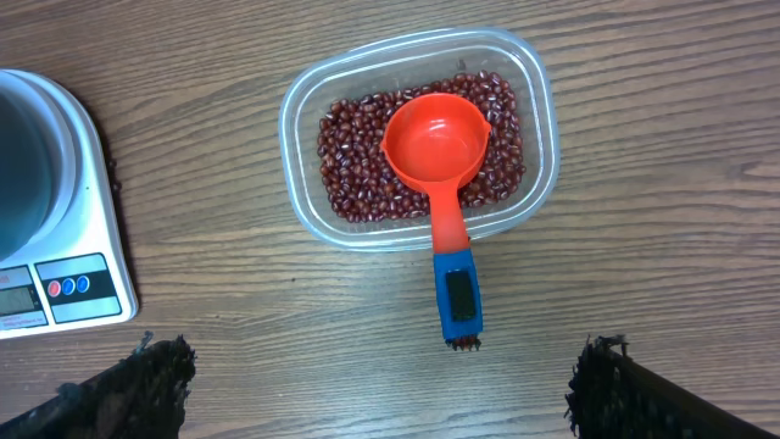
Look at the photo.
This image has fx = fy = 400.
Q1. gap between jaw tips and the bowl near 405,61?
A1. 18.7 cm

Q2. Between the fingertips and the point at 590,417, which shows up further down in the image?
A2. the point at 590,417

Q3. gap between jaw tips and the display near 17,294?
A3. 40.2 cm

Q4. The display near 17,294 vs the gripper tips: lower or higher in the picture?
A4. higher

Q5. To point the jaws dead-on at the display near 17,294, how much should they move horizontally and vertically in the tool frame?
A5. left by 32.0 cm and down by 13.0 cm

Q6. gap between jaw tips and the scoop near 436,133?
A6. 19.8 cm

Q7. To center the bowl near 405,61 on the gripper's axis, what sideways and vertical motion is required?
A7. right by 1.0 cm and up by 5.8 cm

